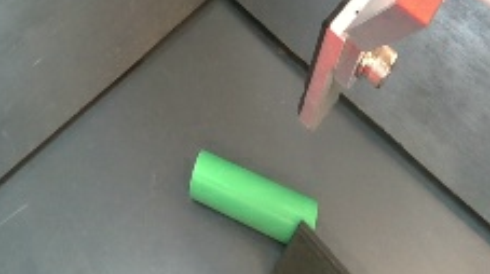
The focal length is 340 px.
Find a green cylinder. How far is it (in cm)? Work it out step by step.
Position in the image: (242, 195)
Endpoints: (193, 172), (314, 228)
Apparent span = sqrt((314 - 193)**2 + (228 - 172)**2) = 133 px
Physical span ~ 9.9 cm
Depth = focal length * physical span / apparent span = 340 * 9.9 / 133 = 25.3 cm
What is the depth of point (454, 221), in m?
0.287
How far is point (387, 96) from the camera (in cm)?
31.4
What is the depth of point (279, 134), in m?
0.326
